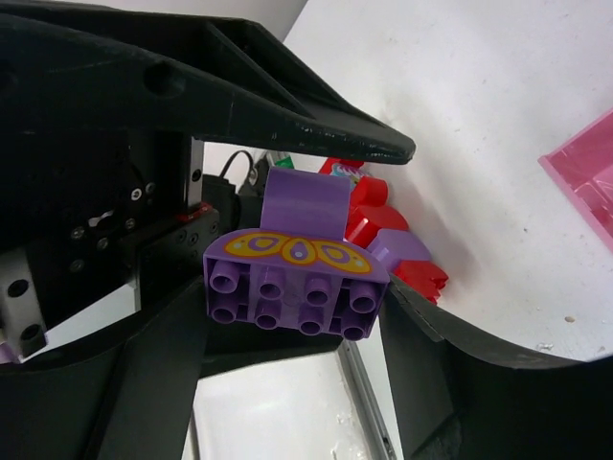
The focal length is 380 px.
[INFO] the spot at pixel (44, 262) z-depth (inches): 4.8
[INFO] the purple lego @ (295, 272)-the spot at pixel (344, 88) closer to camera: purple lego @ (295, 272)
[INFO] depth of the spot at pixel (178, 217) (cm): 17.3
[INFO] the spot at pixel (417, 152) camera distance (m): 0.379
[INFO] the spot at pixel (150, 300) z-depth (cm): 16.6
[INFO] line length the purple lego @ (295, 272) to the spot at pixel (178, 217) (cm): 7.5
